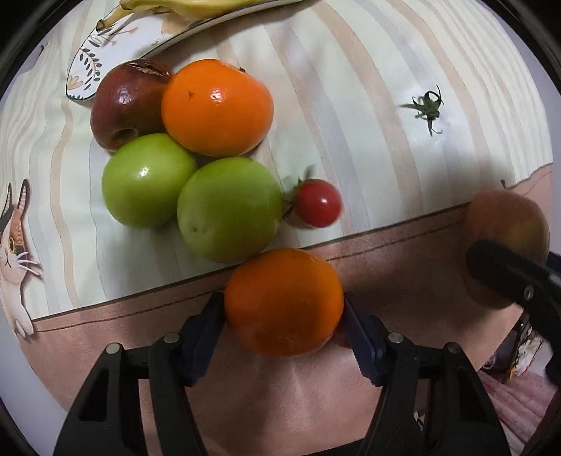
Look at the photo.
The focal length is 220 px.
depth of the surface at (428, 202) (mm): 110
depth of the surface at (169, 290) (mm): 112
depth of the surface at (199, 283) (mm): 112
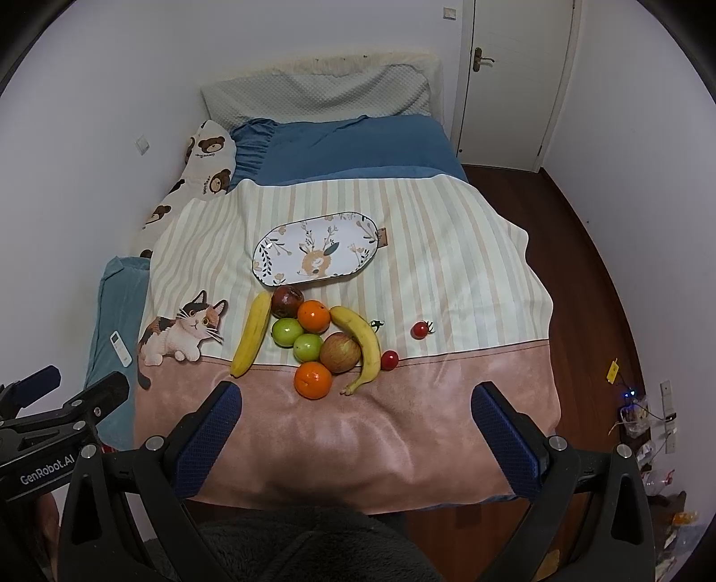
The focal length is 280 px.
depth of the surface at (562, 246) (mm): 1442
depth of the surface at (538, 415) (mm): 384
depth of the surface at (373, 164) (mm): 1175
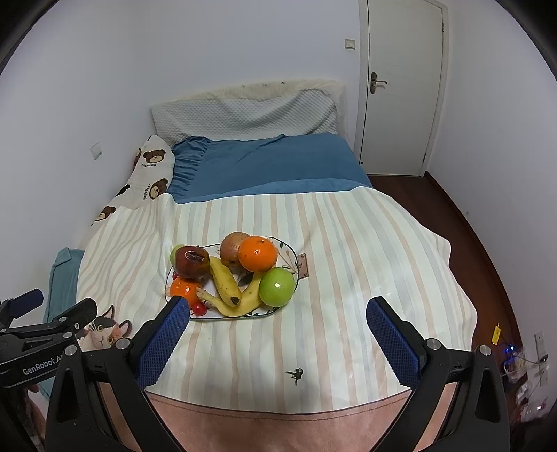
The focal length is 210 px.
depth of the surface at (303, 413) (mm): 211
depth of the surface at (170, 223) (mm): 450
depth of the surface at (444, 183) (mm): 1593
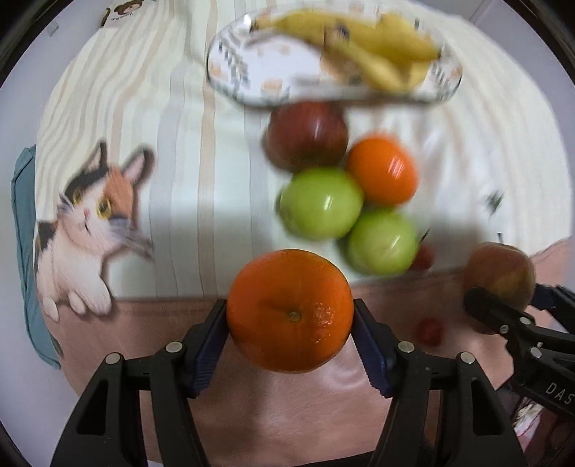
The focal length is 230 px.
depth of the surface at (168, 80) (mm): 146
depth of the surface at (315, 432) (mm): 143
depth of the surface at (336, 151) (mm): 151
